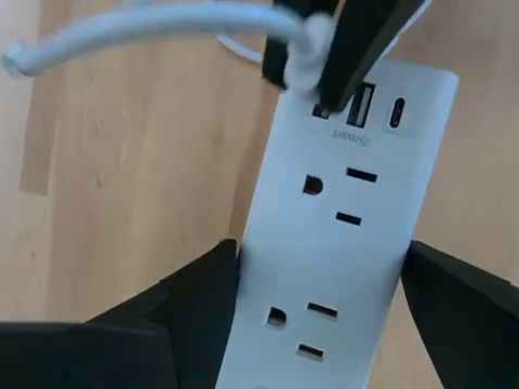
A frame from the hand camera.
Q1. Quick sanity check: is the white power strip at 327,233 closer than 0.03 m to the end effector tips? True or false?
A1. true

